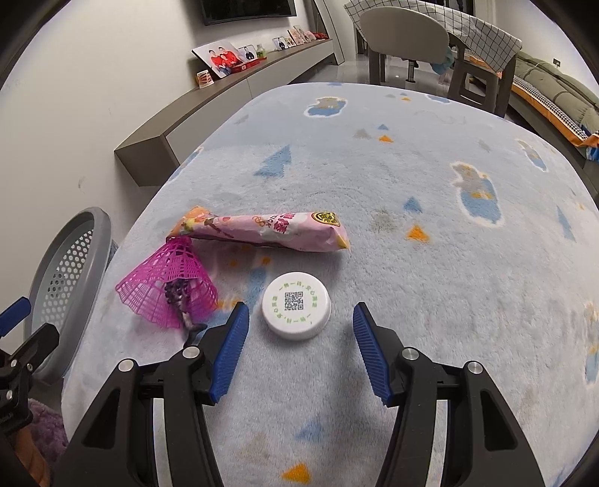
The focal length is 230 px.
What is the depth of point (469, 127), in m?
0.234
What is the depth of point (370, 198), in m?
0.175
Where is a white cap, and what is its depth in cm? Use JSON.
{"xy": [296, 301], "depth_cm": 12.6}
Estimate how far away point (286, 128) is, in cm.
25.9
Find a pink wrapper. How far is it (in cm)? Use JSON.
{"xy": [319, 230], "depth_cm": 13.1}
